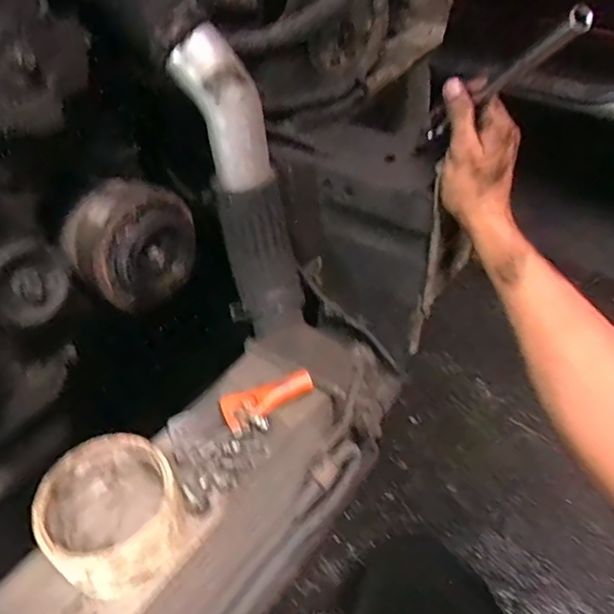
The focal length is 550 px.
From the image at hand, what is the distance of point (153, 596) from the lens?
0.361 m

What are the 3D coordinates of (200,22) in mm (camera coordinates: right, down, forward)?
(-87, -231, 444)

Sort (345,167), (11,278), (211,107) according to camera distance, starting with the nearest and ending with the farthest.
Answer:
(11,278)
(211,107)
(345,167)

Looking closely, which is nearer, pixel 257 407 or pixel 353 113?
pixel 257 407

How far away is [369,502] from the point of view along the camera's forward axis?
3.080 feet

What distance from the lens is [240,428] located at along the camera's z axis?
1.430 feet

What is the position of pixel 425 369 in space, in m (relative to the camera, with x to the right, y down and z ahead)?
(0.228, 0.120, 1.055)

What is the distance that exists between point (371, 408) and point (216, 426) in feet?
0.502

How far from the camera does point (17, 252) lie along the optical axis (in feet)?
1.374

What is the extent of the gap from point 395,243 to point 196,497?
1.010 ft

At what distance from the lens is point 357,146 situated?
0.577 meters

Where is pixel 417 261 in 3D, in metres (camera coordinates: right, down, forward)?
(0.111, -0.046, 0.554)

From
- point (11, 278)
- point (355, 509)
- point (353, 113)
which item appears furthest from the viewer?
point (355, 509)

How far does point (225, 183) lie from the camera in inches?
20.50

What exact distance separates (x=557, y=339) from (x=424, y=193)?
0.566 feet

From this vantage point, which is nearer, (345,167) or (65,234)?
(65,234)

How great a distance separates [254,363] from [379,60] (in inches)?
15.41

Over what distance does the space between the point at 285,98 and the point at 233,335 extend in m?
0.306

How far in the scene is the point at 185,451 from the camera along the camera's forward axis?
16.51 inches

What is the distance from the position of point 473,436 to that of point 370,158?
672 mm

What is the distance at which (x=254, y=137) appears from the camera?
0.492 m

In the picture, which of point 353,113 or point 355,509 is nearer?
point 353,113

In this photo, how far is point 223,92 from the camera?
46.2 centimetres
